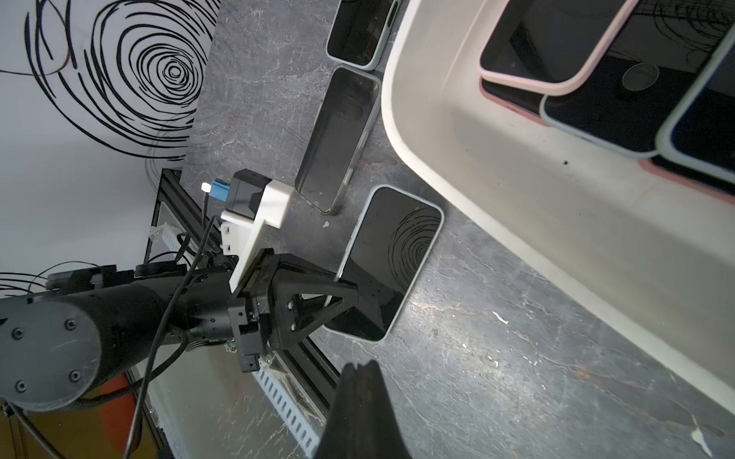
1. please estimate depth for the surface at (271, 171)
373 millimeters
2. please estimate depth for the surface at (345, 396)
74 millimeters
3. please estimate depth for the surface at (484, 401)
230 millimeters
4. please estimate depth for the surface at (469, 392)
236 millimeters
